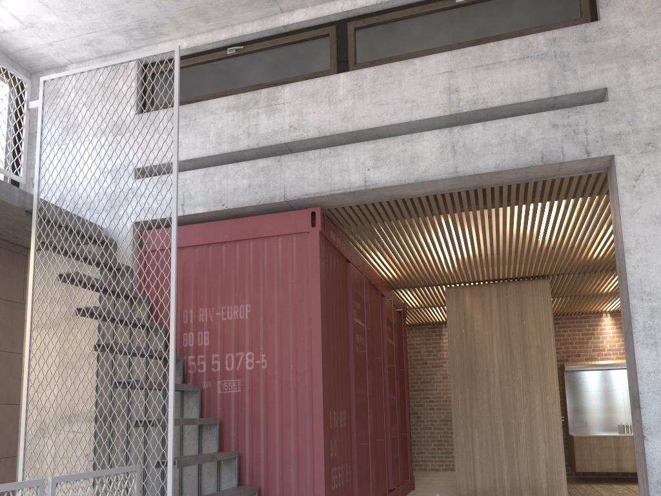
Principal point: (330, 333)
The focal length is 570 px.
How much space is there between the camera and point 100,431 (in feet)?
17.6

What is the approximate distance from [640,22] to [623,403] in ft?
26.4

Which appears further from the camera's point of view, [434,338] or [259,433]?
[434,338]

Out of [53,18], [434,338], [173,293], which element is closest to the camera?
[173,293]

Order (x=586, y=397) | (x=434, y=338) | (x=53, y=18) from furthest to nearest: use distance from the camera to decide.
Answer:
(x=434, y=338) → (x=586, y=397) → (x=53, y=18)

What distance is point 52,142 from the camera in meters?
6.01

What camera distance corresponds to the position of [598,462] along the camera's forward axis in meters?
10.2

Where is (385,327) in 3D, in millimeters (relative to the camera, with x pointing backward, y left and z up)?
(-7822, -763, 77)

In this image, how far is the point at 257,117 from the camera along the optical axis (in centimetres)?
533

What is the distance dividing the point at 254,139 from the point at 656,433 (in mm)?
4147

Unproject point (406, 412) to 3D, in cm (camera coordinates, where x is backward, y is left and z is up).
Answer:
(-843, -114, -118)

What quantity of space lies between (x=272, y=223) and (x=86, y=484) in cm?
301

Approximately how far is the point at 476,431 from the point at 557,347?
4547mm

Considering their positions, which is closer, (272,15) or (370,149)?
(370,149)

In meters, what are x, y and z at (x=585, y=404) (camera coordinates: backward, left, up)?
(-11.00, -4.95, -1.38)

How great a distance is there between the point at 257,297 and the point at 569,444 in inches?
332

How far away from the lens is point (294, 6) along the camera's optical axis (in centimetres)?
532

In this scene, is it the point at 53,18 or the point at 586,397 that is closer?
the point at 53,18

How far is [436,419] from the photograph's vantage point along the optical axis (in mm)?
12189

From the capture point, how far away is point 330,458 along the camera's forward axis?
5068 millimetres

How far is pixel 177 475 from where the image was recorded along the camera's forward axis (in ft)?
16.7

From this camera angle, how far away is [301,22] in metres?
5.34

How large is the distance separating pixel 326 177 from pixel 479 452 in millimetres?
4827
